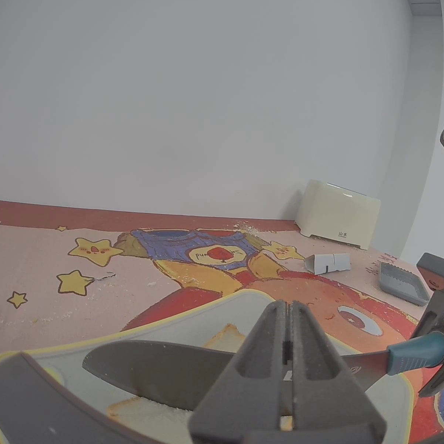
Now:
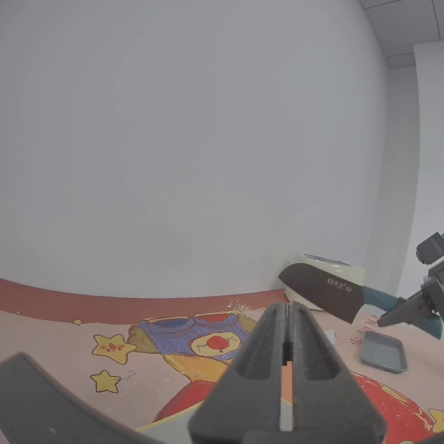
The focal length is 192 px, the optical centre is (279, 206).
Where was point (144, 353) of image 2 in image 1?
[131, 257]
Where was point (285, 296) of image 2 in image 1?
[296, 225]
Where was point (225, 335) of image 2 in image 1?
[229, 248]
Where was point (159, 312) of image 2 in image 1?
[157, 224]
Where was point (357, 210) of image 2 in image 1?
[372, 152]
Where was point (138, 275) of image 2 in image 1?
[136, 185]
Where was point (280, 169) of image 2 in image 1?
[295, 88]
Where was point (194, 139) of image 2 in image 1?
[203, 41]
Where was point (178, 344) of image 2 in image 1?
[174, 251]
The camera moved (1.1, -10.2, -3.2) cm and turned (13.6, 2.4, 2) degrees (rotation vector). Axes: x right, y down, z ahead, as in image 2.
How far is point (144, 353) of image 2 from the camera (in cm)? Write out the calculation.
Match in image 1: (131, 257)
Lens distortion: too large to triangulate
Estimated depth ≈ 19.6 cm
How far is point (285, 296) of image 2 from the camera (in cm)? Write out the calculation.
Match in image 1: (296, 225)
Lens distortion: too large to triangulate
Estimated depth ≈ 61.8 cm
